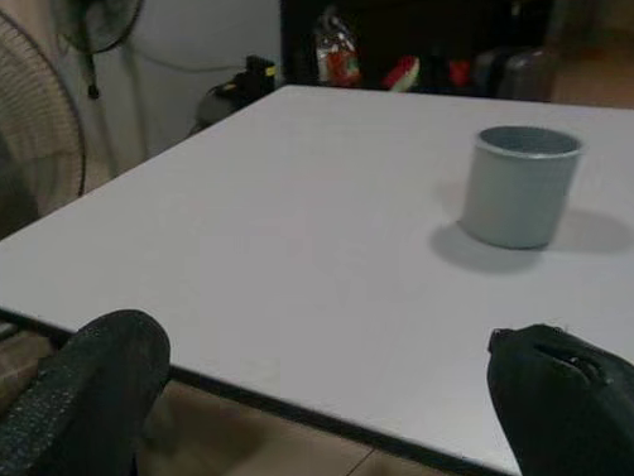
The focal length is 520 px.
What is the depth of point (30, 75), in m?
0.711
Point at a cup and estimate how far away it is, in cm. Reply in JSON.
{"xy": [523, 169], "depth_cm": 36.5}
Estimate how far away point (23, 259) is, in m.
0.440
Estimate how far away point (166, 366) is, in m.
0.104
